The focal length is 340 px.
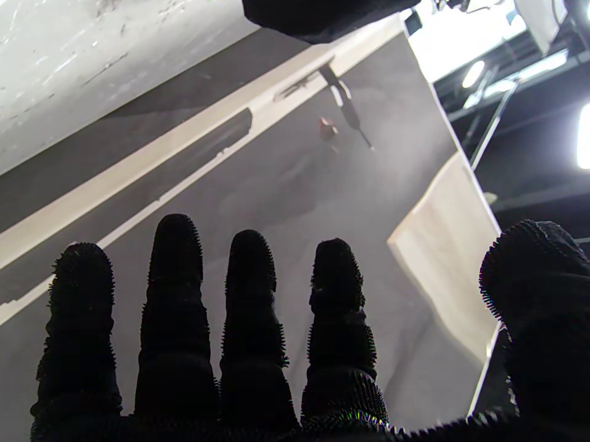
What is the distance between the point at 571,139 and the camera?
3488 mm

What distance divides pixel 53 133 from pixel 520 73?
3.913 metres

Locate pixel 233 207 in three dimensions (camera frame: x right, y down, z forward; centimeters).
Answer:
(-12.5, -2.8, 66.4)

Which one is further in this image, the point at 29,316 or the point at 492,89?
the point at 492,89

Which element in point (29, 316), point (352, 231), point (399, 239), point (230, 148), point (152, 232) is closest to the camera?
point (29, 316)

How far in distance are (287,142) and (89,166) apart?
0.424 m

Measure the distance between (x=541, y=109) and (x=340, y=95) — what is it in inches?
141.54

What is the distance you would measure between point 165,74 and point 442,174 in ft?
2.899

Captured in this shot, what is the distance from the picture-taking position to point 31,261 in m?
0.431

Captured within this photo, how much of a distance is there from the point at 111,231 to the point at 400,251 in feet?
2.387

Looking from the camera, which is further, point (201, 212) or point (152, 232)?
point (201, 212)

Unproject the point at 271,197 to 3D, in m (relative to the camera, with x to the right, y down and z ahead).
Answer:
(-0.054, -0.049, 0.725)

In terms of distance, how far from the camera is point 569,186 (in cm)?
348.0

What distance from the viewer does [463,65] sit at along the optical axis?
12.097 feet

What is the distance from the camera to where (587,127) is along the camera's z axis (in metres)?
3.393

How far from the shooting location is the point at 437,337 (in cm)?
99.0

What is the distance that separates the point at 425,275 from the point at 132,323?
79.3 cm

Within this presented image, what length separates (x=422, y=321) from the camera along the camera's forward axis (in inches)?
37.82

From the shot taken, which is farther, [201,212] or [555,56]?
[555,56]

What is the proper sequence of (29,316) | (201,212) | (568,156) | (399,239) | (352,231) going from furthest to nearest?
(568,156)
(399,239)
(352,231)
(201,212)
(29,316)

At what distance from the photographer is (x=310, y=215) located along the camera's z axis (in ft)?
2.563

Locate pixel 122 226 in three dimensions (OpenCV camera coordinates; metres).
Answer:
(-0.286, 0.009, 0.526)

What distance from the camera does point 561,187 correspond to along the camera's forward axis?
3500 mm
